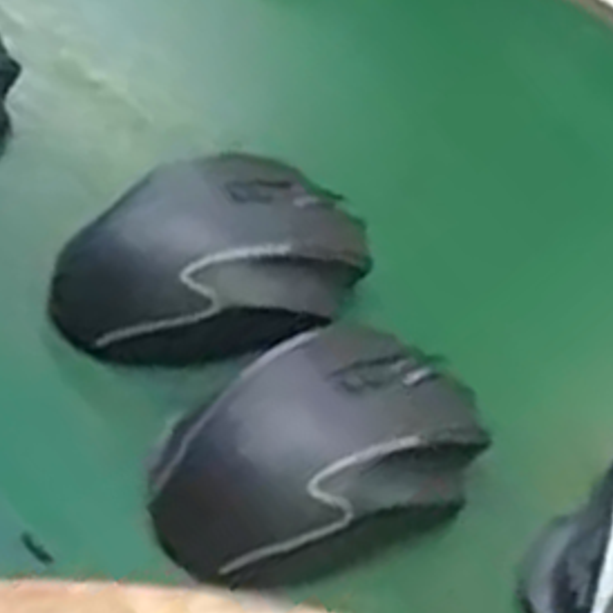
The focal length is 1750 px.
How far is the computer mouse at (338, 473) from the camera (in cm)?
56.9
